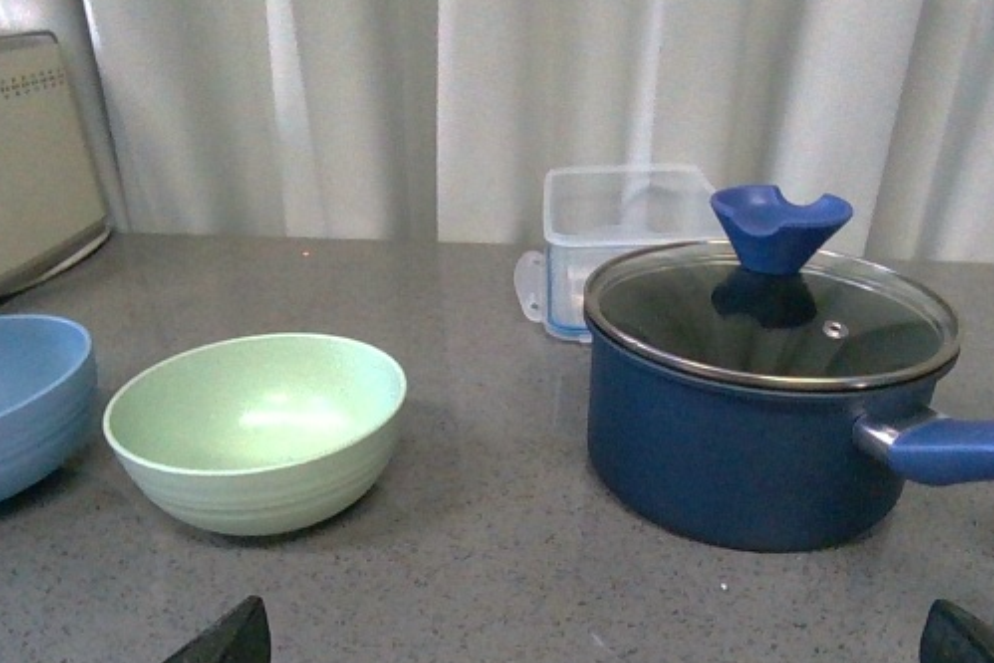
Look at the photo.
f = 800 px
If you had to nudge the long blue handle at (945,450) into the gripper's reach, which direction, left or right, in the camera frame would you nudge it? left
Suppose a sheet of paper hides the photo's right half. Would most of the long blue handle be hidden? yes
